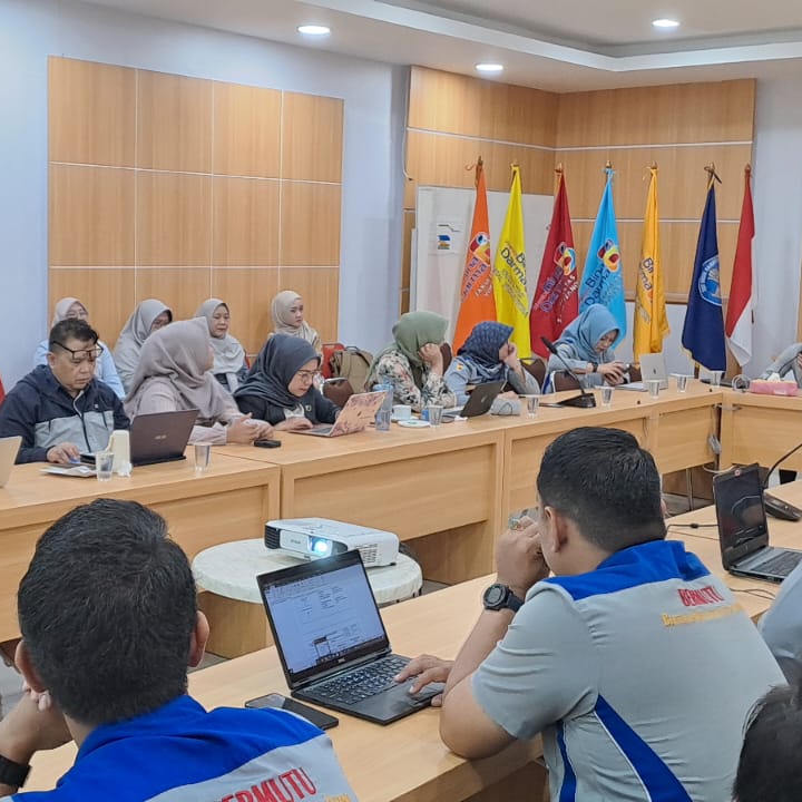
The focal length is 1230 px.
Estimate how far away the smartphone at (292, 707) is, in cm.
214.6
